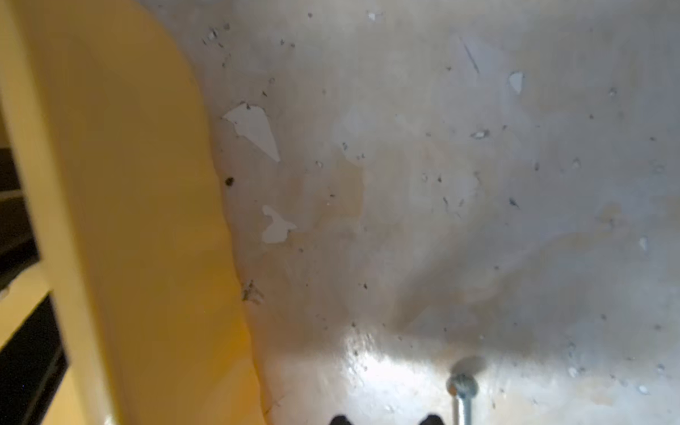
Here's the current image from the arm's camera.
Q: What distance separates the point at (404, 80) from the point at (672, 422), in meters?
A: Close to 0.124 m.
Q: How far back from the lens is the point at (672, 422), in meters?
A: Estimated at 0.107 m.
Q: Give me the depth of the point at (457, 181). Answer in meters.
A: Maybe 0.109 m.
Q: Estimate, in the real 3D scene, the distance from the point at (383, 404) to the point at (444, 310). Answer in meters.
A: About 0.037 m apart.
